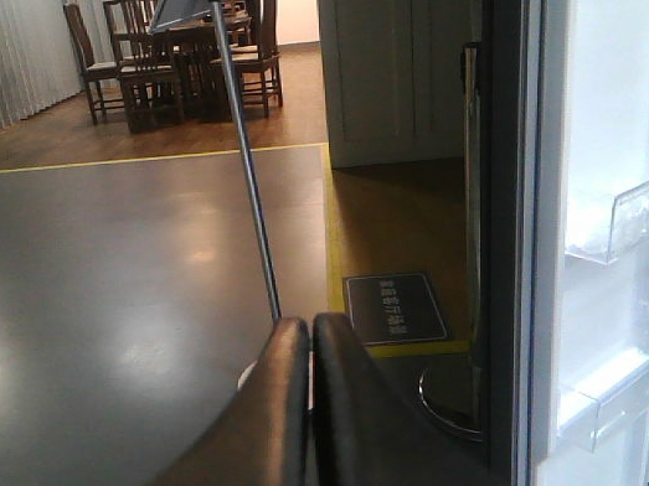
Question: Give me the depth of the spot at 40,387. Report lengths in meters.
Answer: 1.80

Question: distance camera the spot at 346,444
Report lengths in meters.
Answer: 0.08

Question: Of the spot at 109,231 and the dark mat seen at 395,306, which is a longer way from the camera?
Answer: spot at 109,231

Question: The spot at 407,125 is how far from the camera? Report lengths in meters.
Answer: 3.39

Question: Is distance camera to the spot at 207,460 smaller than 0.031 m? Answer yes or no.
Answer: No

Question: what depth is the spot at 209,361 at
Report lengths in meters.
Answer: 1.84

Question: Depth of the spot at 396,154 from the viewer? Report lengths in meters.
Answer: 3.46

